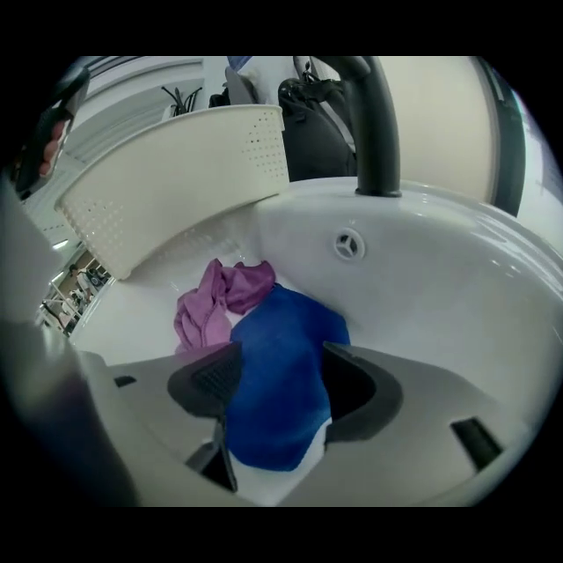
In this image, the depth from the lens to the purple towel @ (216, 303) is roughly 149 mm.
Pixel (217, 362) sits 62 mm from the camera.
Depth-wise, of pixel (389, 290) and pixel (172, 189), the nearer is pixel (389, 290).
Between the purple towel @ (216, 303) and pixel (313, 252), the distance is 126 mm.
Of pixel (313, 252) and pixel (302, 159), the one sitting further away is pixel (302, 159).
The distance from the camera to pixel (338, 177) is 161 mm.
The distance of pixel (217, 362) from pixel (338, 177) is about 254 mm.
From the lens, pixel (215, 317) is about 141 mm away.
